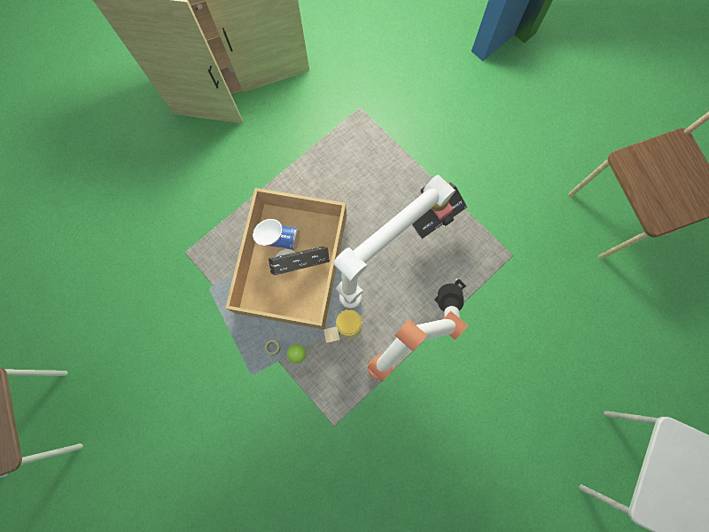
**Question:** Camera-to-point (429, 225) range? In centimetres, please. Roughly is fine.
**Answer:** 149

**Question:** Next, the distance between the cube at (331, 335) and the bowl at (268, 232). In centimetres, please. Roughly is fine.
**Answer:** 39

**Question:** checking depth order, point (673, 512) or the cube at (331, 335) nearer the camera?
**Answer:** cube at (331, 335)

